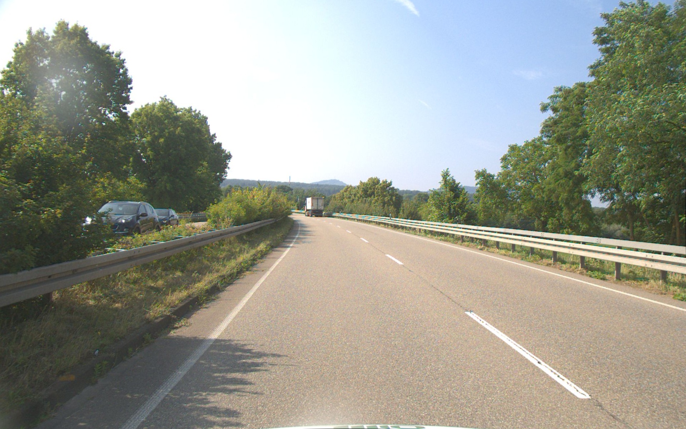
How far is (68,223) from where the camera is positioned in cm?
621

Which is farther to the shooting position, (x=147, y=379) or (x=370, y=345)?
(x=370, y=345)

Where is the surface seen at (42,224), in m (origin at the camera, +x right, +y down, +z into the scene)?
(-2.81, 0.12, 5.29)

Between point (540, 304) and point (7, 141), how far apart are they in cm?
802

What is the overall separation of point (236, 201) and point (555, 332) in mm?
18023

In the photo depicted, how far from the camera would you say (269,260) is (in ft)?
58.8

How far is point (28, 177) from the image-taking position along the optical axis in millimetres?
5985

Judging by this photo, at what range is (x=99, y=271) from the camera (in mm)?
7662

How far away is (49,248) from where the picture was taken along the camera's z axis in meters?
5.99

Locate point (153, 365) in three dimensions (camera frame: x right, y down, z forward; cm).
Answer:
(-195, 147, 576)

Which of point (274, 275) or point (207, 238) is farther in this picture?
point (207, 238)

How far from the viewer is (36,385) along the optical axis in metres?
4.40

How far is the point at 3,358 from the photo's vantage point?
16.5 ft

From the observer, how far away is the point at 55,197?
612 centimetres

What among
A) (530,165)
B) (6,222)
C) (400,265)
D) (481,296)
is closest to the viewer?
(6,222)

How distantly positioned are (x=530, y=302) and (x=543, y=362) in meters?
4.04

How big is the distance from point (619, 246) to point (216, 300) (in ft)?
33.6

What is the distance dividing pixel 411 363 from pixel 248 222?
763 inches

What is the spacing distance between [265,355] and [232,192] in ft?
75.1

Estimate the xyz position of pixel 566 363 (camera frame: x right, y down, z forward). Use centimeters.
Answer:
(223, 149, 590)

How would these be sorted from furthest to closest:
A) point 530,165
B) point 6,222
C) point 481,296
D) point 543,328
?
1. point 530,165
2. point 481,296
3. point 543,328
4. point 6,222

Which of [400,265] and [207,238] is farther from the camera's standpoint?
[400,265]

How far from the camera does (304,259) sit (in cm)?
1786
